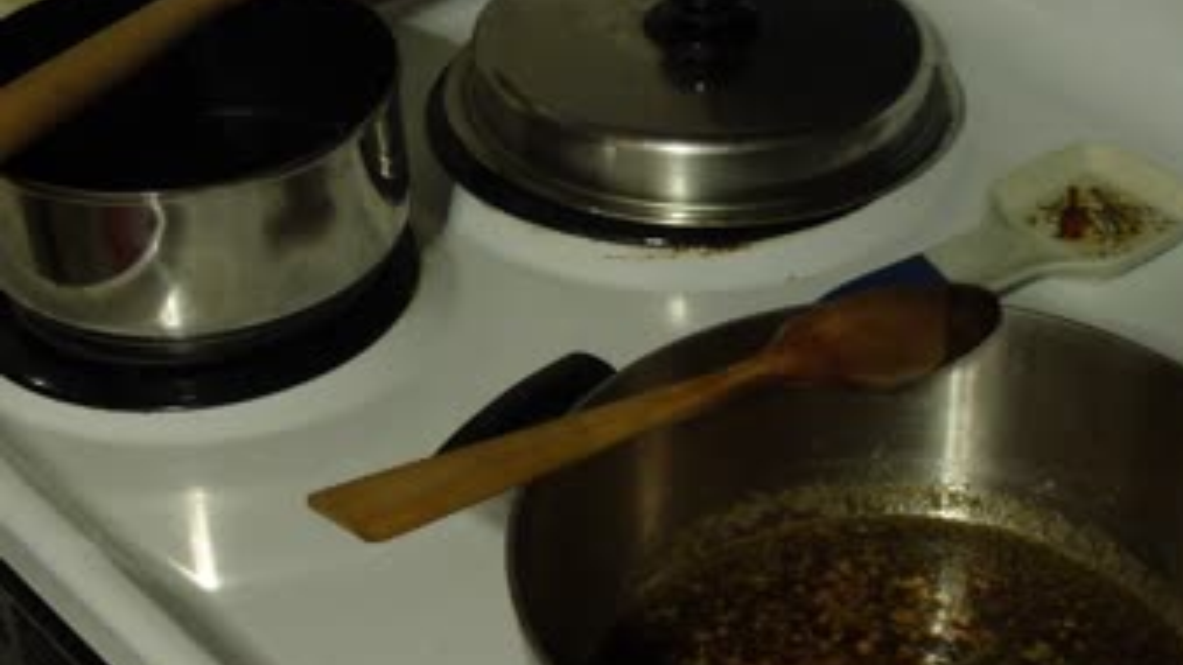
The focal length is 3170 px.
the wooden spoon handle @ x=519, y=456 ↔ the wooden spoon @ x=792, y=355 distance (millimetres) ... 126
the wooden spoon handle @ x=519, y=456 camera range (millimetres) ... 1090
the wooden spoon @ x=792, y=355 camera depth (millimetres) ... 1166
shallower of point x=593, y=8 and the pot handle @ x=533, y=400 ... pot handle @ x=533, y=400
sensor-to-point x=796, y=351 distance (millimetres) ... 1168
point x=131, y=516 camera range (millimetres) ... 1184
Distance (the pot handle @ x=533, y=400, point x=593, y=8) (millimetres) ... 301
